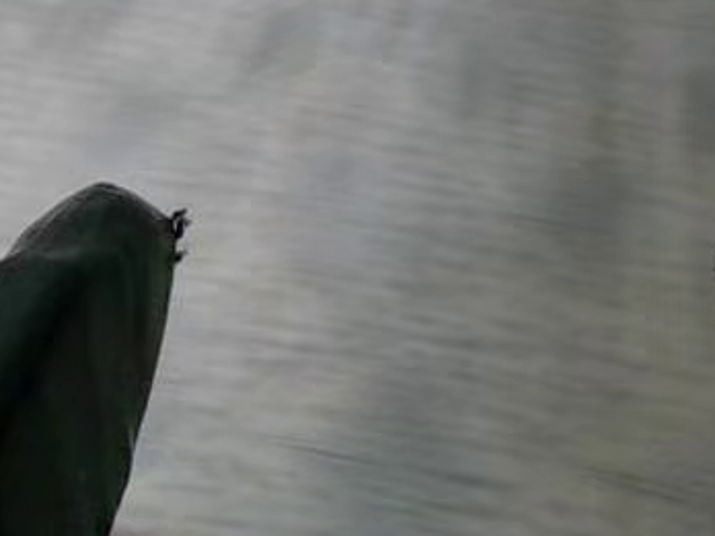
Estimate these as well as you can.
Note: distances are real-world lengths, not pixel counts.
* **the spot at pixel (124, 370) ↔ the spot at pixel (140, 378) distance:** 0.007 m
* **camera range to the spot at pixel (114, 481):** 0.087 m
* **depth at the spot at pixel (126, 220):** 0.090 m
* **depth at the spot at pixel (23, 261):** 0.075 m
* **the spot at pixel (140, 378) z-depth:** 0.093 m
